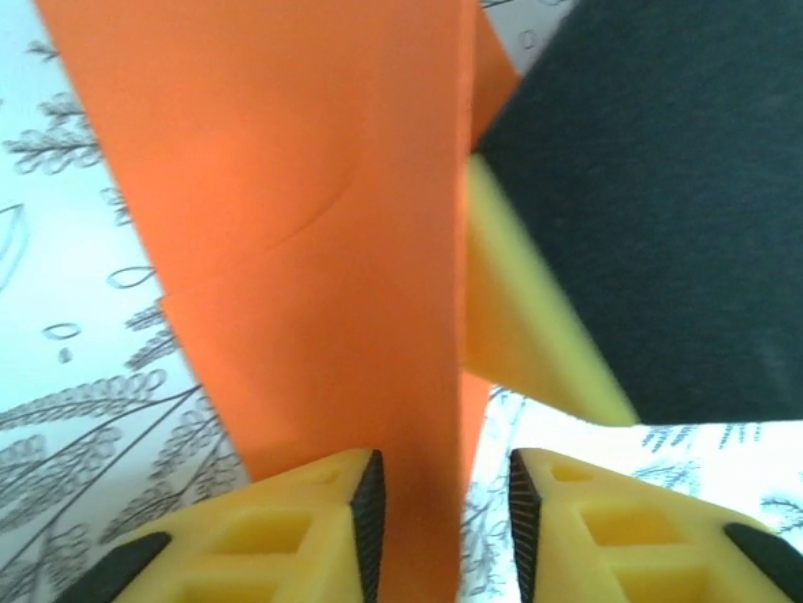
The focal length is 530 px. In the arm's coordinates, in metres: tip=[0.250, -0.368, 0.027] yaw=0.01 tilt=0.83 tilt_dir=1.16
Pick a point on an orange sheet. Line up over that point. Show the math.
Orange sheet: pixel (274, 95)
Spot straight below the gripper: (442, 470)
Error right in the picture ≈ -0.035 m
Error up in the picture ≈ 0.069 m
Picture right, in the arm's axes = (cos(yaw), sin(yaw)) = (cos(0.01), sin(0.01)) = (1.000, 0.010)
Picture up, in the arm's axes = (-sin(yaw), cos(yaw)) = (-0.010, 1.000)
Move = error right × picture right + error up × picture up = -0.035 × (1.000, 0.010) + 0.069 × (-0.010, 1.000) = (-0.036, 0.069) m
New position = tip + move = (0.250, -0.368) + (-0.036, 0.069) = (0.214, -0.299) m
Length of the move = √((-0.036)² + 0.069²) = 0.078 m
Lined up before moving (within 0.02 m)? 0.078 ≥ 0.02, so no
